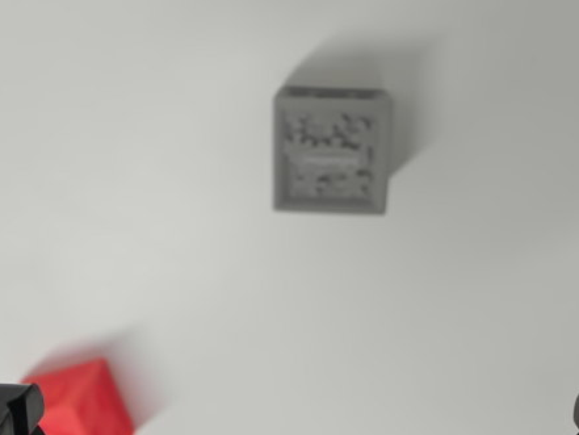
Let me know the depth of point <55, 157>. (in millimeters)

368 mm from the camera.

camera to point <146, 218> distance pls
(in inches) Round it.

The depth is 15 in.

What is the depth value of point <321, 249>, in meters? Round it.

0.37 m, roughly.

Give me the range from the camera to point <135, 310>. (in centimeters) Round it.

It's roughly 39 cm from the lens.

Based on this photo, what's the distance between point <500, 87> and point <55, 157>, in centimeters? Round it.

Roughly 24 cm.

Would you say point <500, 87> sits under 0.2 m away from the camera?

No.

